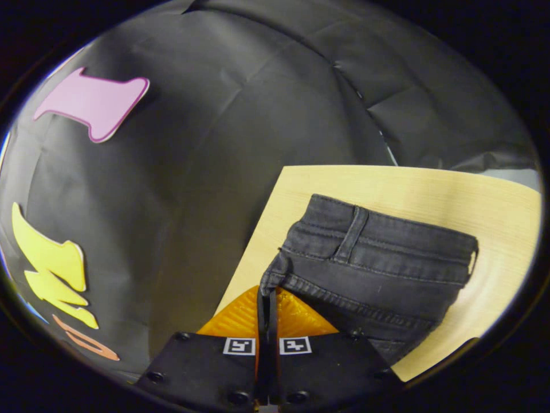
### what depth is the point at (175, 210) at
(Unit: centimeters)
30.9 centimeters, roughly.

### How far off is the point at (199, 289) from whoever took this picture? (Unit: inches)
The camera is 14.7 inches from the point at (199, 289).

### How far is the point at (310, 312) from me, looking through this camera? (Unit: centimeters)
It's 9.6 centimeters away.

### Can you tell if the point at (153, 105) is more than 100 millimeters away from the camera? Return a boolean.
True

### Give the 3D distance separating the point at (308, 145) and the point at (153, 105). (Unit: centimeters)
They're about 37.0 centimeters apart.

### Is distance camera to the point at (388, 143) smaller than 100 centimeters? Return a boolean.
True

